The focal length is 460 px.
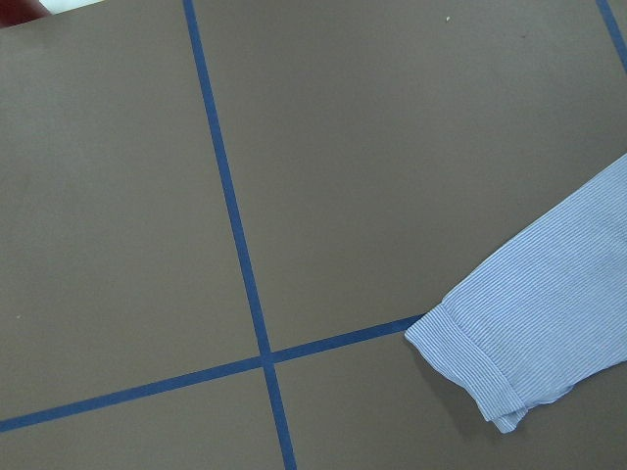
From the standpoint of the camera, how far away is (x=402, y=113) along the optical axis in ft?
1.448

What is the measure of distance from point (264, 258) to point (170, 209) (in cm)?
10.3

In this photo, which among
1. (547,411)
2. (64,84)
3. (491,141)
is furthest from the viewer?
(64,84)

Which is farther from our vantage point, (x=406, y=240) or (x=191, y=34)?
(x=191, y=34)

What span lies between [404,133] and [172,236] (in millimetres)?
242

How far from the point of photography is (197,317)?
419 millimetres

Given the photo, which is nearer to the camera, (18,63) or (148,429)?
(148,429)

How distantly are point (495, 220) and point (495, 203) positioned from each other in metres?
0.017

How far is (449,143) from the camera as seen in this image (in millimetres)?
434

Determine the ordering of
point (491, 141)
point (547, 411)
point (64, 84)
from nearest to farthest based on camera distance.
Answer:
point (547, 411), point (491, 141), point (64, 84)

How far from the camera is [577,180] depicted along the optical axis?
42.2cm

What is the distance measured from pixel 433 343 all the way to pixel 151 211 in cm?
28.9

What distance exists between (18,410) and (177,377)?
15.1cm

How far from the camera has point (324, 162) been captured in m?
0.437

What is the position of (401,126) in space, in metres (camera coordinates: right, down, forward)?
(0.084, -0.107, 0.439)

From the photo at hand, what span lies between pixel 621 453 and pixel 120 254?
0.478 meters

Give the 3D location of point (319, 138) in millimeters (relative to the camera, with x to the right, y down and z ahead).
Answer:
(6, -96, 442)

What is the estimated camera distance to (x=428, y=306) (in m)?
0.410

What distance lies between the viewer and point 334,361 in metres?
0.407

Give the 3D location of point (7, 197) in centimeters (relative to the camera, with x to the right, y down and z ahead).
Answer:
(-30.4, -4.0, 45.0)

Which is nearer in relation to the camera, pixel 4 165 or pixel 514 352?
pixel 514 352

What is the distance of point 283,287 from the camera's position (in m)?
0.420

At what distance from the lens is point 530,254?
41.0 centimetres
